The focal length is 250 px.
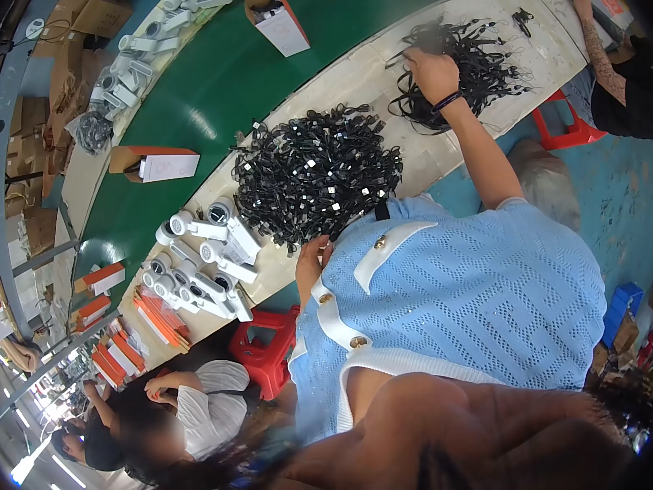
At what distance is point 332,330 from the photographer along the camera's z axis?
0.828 feet

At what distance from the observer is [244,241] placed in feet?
1.977

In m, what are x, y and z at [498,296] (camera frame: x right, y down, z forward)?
(0.123, 0.038, 0.146)

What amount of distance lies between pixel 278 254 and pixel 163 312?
0.484 m

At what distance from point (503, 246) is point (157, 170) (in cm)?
62.6

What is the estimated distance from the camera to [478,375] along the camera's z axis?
0.439 feet

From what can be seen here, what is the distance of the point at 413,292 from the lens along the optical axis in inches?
8.40

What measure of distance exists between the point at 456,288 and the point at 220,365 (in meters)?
1.101

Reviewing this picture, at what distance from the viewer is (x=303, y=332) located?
316 millimetres

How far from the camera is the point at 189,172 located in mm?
567

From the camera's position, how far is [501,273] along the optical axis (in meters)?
0.153

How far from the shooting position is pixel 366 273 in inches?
10.04

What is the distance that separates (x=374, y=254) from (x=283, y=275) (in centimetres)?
41.6

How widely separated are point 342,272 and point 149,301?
0.758m

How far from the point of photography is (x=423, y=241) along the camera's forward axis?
217 mm

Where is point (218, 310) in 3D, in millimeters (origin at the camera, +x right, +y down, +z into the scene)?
(-310, 192, 665)

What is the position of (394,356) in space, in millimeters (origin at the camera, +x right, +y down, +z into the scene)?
(57, 92, 189)
